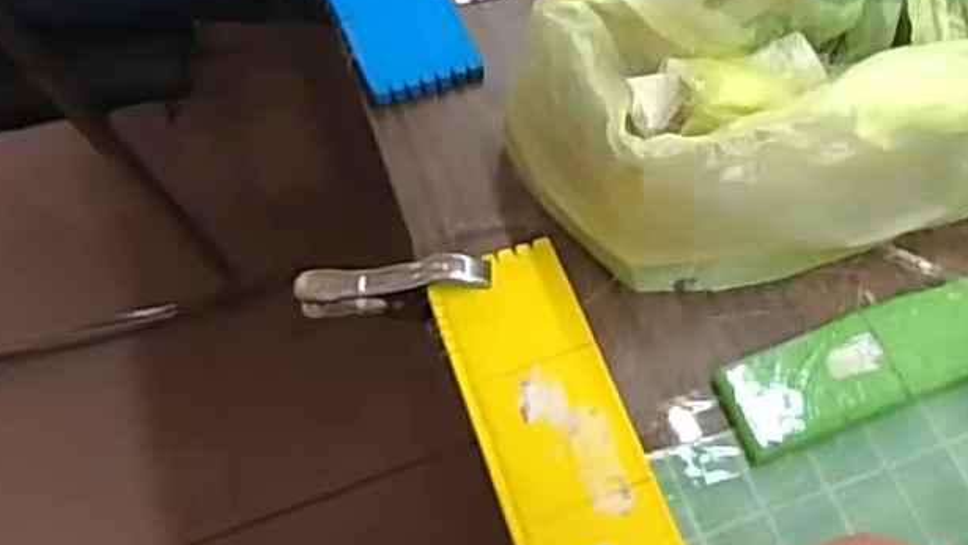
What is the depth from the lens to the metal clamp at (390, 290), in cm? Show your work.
Opposite edges: (294, 298), (490, 274)
Actual size across the view ≈ 11.9 cm
Apparent size = √((490 - 294)² + (298 - 274)²) = 197 px
Focal length ≈ 980 px
Distance from the camera = focal length × actual size / apparent size = 980 × 11.9 / 197 = 59.2 cm
